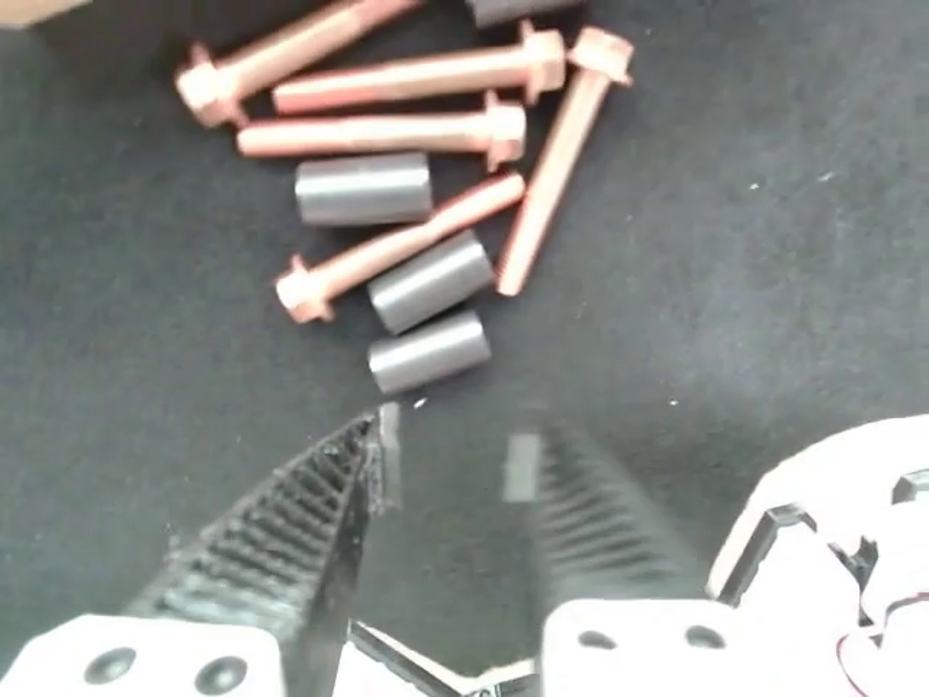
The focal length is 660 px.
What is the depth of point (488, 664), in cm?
23.9
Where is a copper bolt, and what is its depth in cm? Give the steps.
Pixel: (601, 54)
Edge pixels: (538, 252), (612, 35)
Apparent size = √((612 - 538)² + (252 - 35)²) = 229 px
Real size ≈ 5.9 cm
Depth = focal length × real size / apparent size = 660 × 5.9 / 229 = 17.0 cm
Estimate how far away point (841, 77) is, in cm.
18.0
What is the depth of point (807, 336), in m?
0.20
